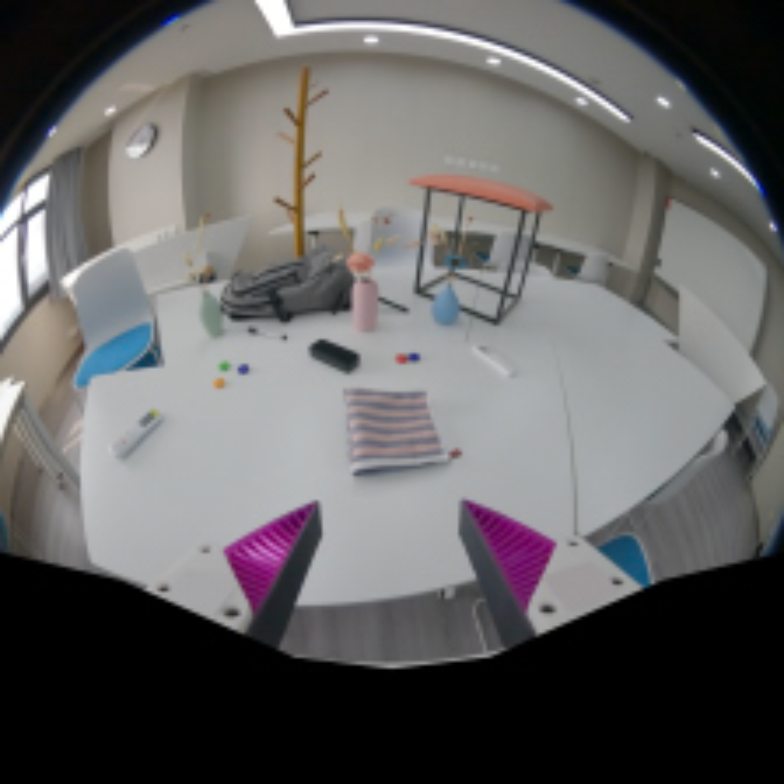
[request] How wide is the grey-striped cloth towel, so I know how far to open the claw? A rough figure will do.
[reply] About 17 cm.
